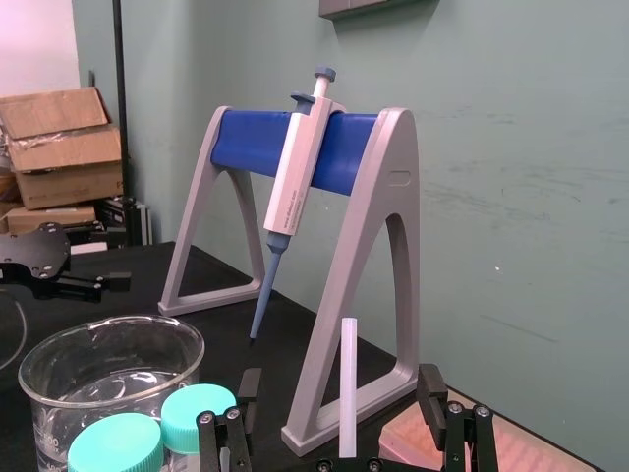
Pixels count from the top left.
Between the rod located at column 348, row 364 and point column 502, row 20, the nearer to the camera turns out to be the rod located at column 348, row 364.
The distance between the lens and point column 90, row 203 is 172.7 centimeters.
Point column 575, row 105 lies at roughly 53.4 centimeters from the camera.
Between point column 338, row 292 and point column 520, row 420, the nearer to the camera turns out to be point column 338, row 292.
